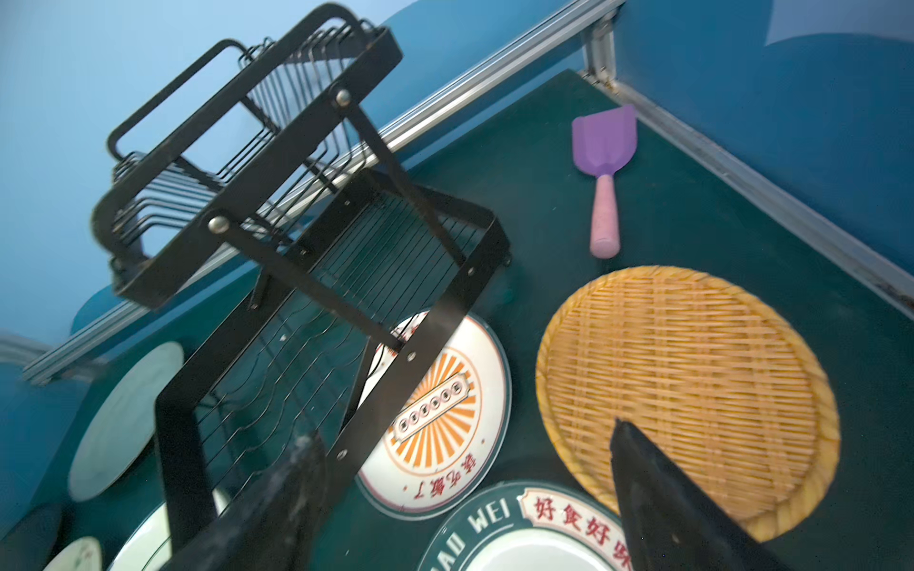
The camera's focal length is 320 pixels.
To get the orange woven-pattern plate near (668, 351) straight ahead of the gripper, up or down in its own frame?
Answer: down
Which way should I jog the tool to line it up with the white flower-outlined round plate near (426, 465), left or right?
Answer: left
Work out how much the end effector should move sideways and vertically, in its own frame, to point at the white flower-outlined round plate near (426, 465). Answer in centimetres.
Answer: left by 2.8 centimetres; down by 19.6 centimetres
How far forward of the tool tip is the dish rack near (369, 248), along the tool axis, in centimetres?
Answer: 38.4 centimetres
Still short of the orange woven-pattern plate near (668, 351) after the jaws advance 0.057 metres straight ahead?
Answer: yes
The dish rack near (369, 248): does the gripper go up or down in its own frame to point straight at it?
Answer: down
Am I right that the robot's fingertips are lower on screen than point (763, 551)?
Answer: no
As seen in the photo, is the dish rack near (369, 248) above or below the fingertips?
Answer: above
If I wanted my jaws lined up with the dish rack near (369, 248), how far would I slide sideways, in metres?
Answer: left by 0.132 metres
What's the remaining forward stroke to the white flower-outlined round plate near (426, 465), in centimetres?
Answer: 12.0 centimetres
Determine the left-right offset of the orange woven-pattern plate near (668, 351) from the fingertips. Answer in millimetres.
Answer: right by 166 millimetres
